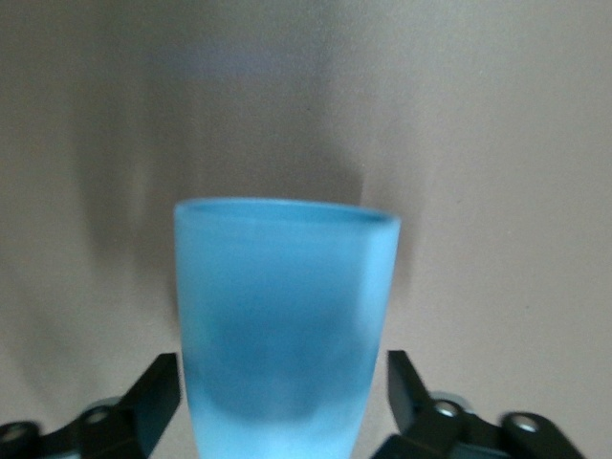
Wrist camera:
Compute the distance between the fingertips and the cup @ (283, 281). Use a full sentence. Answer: Distance from the claw tips to the cup @ (283, 281) is estimated at 71 mm.
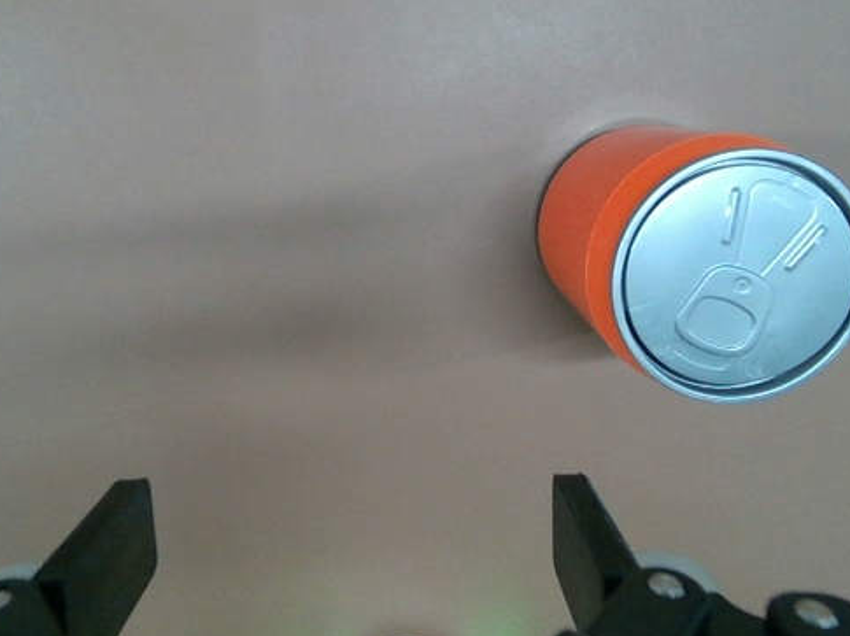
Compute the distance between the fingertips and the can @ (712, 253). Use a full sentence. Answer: Distance from the claw tips to the can @ (712, 253) is estimated at 336 mm.
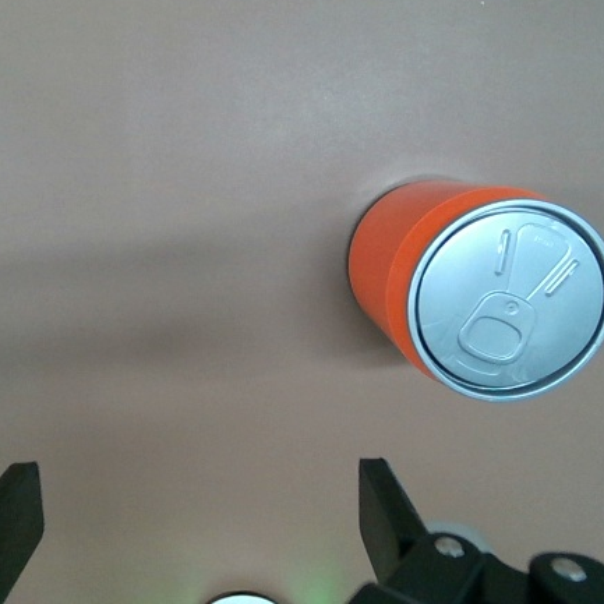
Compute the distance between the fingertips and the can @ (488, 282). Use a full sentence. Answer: Distance from the claw tips to the can @ (488, 282) is estimated at 336 mm.
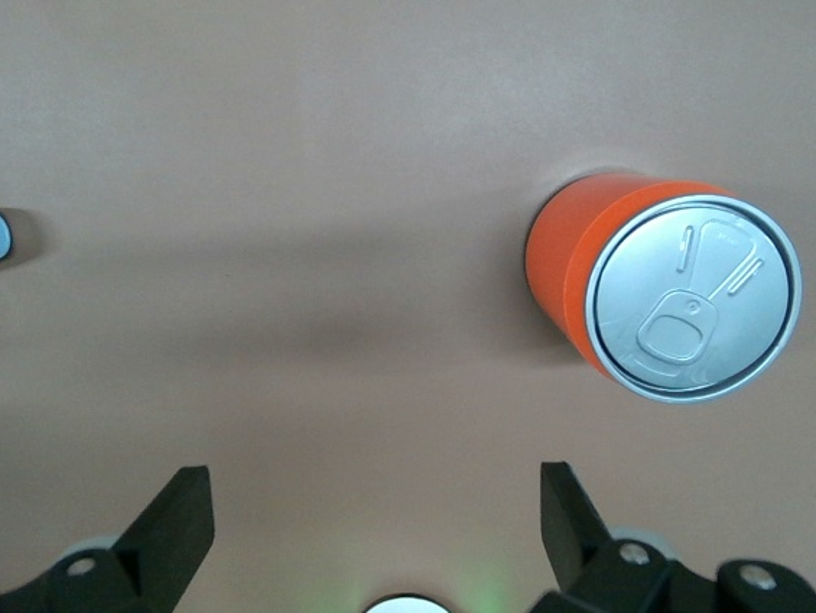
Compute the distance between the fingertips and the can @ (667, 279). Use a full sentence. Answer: Distance from the claw tips to the can @ (667, 279) is estimated at 333 mm.
